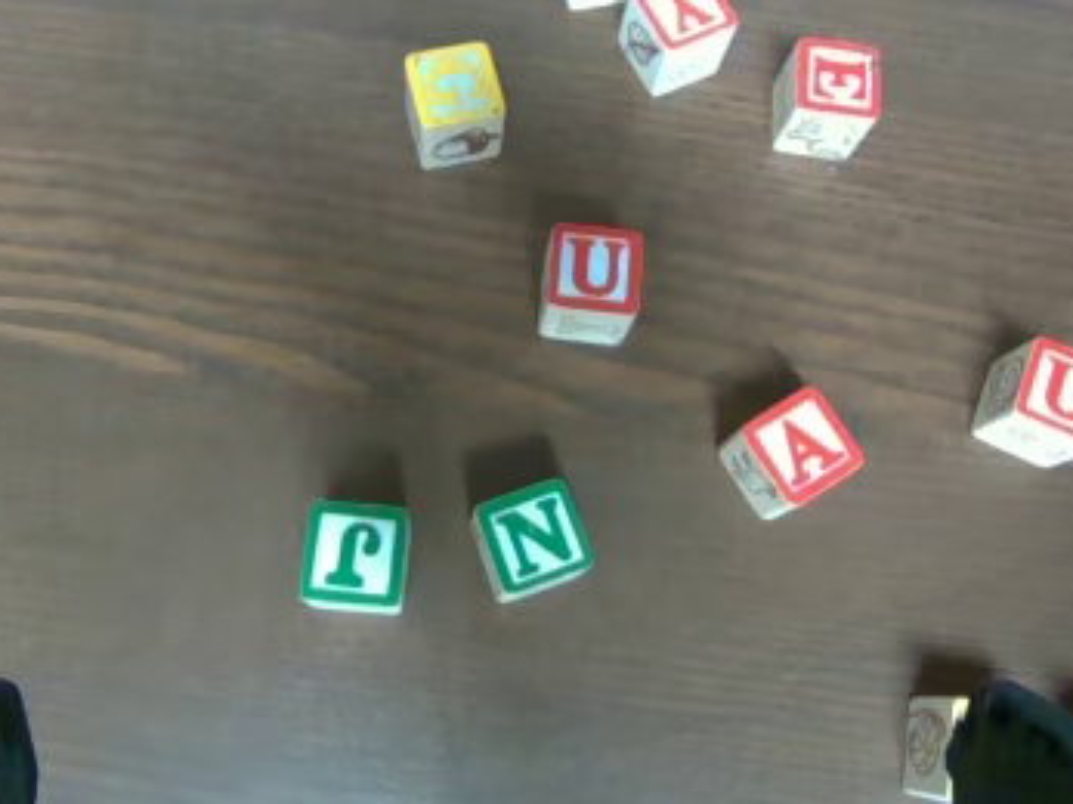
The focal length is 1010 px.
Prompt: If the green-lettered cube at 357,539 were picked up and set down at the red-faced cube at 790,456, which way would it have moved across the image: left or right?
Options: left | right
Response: right

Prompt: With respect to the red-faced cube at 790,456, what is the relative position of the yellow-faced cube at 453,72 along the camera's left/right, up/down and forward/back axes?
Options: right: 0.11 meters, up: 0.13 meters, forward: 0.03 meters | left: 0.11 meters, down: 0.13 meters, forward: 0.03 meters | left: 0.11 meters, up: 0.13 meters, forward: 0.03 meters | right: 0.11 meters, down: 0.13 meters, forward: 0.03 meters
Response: left: 0.11 meters, up: 0.13 meters, forward: 0.03 meters

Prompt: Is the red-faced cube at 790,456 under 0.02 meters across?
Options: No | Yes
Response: No

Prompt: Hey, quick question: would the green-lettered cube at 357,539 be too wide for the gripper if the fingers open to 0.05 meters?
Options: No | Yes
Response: No

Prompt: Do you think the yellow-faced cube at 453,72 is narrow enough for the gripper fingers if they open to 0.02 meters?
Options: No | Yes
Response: No

